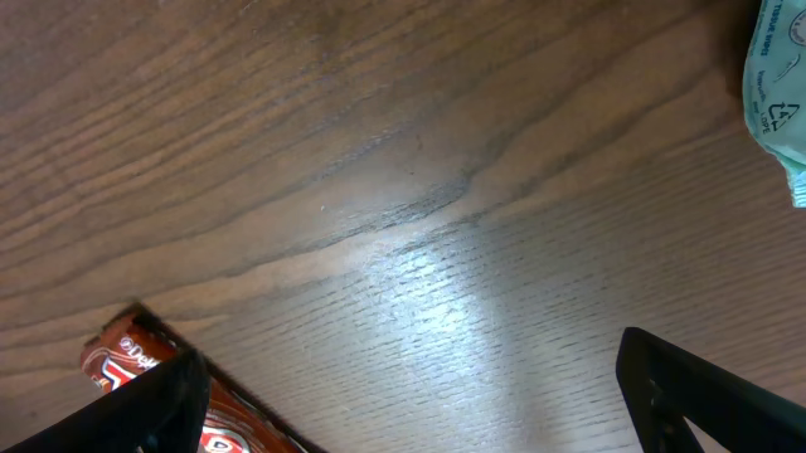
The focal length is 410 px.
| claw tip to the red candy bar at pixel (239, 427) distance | 170 millimeters |
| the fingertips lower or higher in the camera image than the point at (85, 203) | lower |
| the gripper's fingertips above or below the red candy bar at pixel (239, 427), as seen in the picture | above |
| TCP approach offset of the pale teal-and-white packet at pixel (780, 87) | 74 millimeters |
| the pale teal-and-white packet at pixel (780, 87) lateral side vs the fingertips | right |
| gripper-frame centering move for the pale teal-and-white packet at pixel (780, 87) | 129 millimeters right / 56 millimeters up |
